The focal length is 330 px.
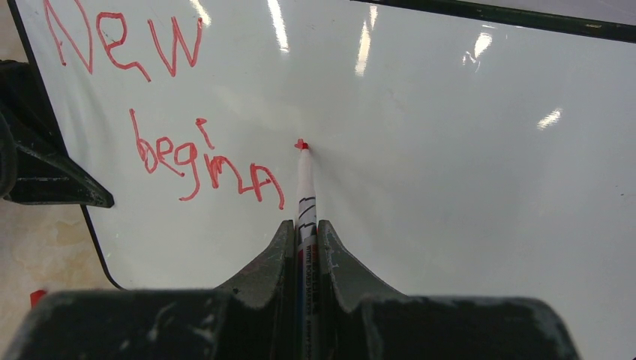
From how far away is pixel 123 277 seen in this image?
31.6cm

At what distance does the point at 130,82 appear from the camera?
0.194 meters

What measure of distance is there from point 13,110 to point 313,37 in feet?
0.800

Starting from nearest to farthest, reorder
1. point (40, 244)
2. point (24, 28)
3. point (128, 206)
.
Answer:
point (24, 28)
point (128, 206)
point (40, 244)

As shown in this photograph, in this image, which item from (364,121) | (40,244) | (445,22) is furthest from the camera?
(40,244)

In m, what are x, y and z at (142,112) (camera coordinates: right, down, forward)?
(-0.111, -0.044, 0.203)

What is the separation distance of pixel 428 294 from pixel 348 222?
0.072m

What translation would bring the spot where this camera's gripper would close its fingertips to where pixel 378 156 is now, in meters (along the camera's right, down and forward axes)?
(0.036, -0.034, 0.022)

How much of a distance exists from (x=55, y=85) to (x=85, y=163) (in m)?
0.060

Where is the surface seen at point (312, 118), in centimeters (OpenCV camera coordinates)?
(-0.3, -3.4, 17.1)

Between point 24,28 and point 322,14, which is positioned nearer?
point 322,14

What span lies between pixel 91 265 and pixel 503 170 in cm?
41.3

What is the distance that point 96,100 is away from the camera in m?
0.210

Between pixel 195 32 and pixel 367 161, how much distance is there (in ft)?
0.366

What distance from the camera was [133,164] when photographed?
230mm

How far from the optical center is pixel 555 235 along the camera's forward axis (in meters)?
0.164

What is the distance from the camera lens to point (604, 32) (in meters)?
0.119

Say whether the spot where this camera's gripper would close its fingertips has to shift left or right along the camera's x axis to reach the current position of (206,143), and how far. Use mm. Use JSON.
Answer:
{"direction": "left", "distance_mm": 65}

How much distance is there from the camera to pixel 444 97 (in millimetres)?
147

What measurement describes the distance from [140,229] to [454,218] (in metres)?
0.241

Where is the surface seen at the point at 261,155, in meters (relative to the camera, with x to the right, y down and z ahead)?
(-0.034, -0.016, 0.193)

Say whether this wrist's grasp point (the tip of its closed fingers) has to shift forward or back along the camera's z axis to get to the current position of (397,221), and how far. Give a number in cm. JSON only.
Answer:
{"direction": "forward", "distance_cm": 3.9}

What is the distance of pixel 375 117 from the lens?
161 millimetres

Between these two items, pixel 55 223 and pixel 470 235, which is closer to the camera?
pixel 470 235

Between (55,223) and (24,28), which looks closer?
(24,28)

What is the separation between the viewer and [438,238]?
0.185m

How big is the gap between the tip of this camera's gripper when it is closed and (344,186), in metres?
0.046
